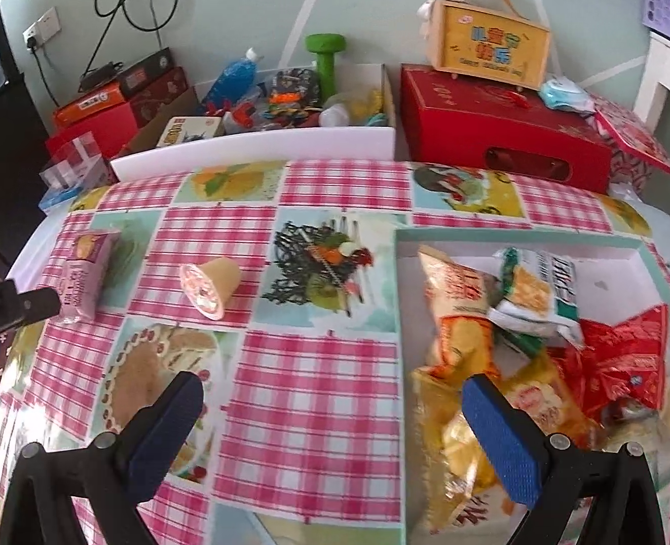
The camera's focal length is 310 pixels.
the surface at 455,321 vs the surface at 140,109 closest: The surface at 455,321.
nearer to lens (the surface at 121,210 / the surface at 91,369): The surface at 91,369.
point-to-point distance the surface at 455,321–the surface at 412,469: 87 millimeters.
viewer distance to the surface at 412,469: 140 millimeters.
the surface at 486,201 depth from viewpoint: 280 millimeters.
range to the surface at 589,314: 200 millimeters.
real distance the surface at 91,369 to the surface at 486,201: 402 millimeters.
